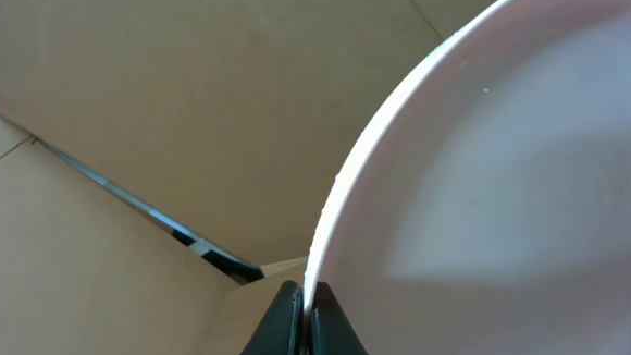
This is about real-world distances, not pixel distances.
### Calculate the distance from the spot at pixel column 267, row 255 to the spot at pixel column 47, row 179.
About 0.554m.

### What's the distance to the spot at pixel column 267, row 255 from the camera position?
About 0.914m.

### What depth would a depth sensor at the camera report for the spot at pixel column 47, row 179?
About 0.807m.

